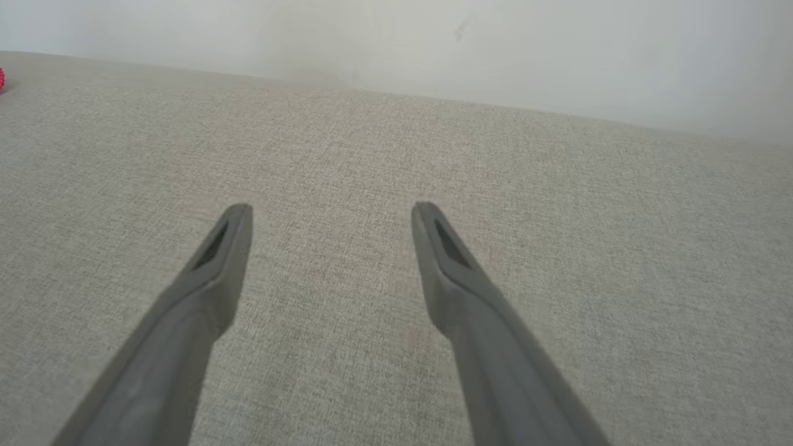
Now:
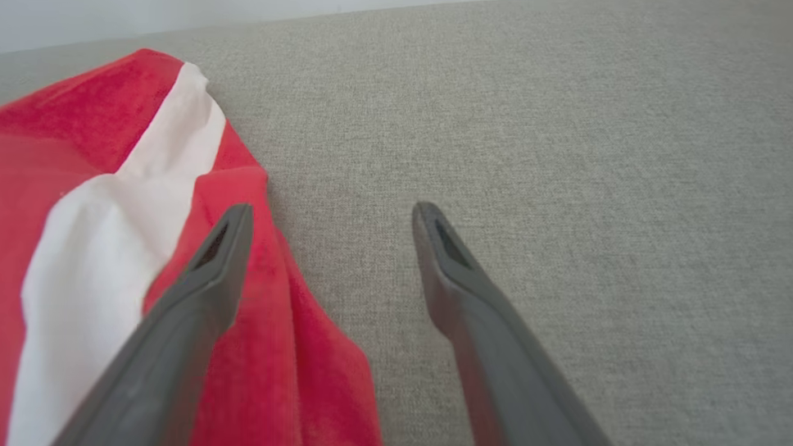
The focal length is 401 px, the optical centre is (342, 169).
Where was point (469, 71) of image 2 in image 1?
[641, 260]
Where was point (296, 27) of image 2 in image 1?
[410, 117]
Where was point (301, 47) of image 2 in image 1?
[417, 154]
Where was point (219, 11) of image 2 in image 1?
[313, 52]
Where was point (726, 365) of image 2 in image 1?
out of view
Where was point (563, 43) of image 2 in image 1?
[759, 240]
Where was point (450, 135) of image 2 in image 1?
[626, 377]
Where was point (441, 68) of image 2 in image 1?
[602, 243]
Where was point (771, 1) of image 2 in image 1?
out of view
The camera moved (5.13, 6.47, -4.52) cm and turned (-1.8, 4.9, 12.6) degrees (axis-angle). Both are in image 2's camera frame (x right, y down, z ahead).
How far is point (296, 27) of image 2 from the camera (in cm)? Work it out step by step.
Match in image 1: (410, 117)
Lens distortion: small
Corrected for the turn = (410, 117) rotated by (1.8, -4.9, -12.6) degrees = (361, 95)
Shift in y = 95 - 27 = 68 px
Pixels from centre = 95 - 169 = -74 px
Depth = (focal length * move down - pixels from centre * move ahead) / shift = (401 * 6.47 - (-74) * (-4.52)) / 68 = (2594.47 - 334.48) / 68 = 2259.99 / 68 = 33.2 cm
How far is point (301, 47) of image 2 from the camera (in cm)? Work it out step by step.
Match in image 1: (417, 154)
Lens distortion: small
Corrected for the turn = (417, 154) rotated by (1.8, -4.9, -12.6) degrees = (376, 130)
Shift in y = 130 - 47 = 83 px
Pixels from centre = 130 - 169 = -39 px
Depth = (focal length * move down - pixels from centre * move ahead) / shift = (401 * 6.47 - (-39) * (-4.52)) / 83 = (2594.47 - 176.28) / 83 = 2418.19 / 83 = 29.1 cm
